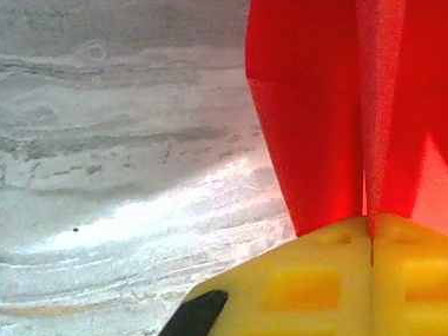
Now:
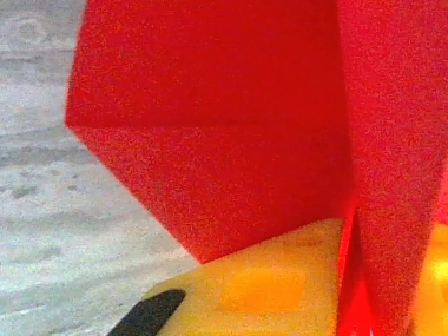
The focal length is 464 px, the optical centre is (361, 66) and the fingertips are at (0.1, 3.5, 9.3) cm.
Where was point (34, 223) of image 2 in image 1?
[102, 193]
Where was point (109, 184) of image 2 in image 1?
[154, 162]
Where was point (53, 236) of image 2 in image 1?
[116, 203]
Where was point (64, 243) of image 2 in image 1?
[124, 208]
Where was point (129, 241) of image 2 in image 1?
[169, 208]
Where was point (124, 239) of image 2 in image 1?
[166, 207]
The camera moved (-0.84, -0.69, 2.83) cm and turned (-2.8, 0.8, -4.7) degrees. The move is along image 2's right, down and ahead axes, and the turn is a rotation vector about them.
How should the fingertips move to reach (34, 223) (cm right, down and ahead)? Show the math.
Match in image 1: (102, 193)
Lens distortion: small
With the camera's turn undone = (102, 193) rotated by (2.8, -0.8, 4.7) degrees = (88, 148)
Shift in y = 148 − 223 = -75 px
Pixels from centre = 148 − 66 = 82 px
Depth = (focal length × move down − pixels from centre × move ahead) ÷ shift = (464 × (-0.69) − 82 × 2.83) ÷ (-75) = (-320.16 − 232.06) ÷ (-75) = -552.22 ÷ (-75) = 7.4 cm
Right of the camera = (x − centre x) × depth ÷ focal length = (34 − 361) × 7.4 ÷ 464 = -5.2 cm
Down from the camera = (y − centre y) × depth ÷ focal length = (223 − 66) × 7.4 ÷ 464 = 2.5 cm
Offset = (right, down, depth) − fingertips = (-5.2, 2.5, 7.4) − (0.1, 3.5, 9.3) = (-5.3, -1.0, -1.9) cm
Between the fingers? no
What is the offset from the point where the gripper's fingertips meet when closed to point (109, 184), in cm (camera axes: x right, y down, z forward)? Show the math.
Match in image 1: (154, 162)
Lens distortion: small
With the camera's turn undone = (154, 162) rotated by (2.8, -0.8, 4.7) degrees = (142, 122)
Shift in y = 122 − 184 = -62 px
Pixels from centre = 122 − 66 = 56 px
Depth = (focal length × move down − pixels from centre × move ahead) ÷ shift = (464 × (-0.69) − 56 × 2.83) ÷ (-62) = (-320.16 − 158.48) ÷ (-62) = -478.64 ÷ (-62) = 7.7 cm
Right of the camera = (x − centre x) × depth ÷ focal length = (109 − 361) × 7.7 ÷ 464 = -4.2 cm
Down from the camera = (y − centre y) × depth ÷ focal length = (184 − 66) × 7.7 ÷ 464 = 2.0 cm
Offset = (right, down, depth) − fingertips = (-4.2, 2.0, 7.7) − (0.1, 3.5, 9.3) = (-4.3, -1.5, -1.6) cm
Between the fingers? no
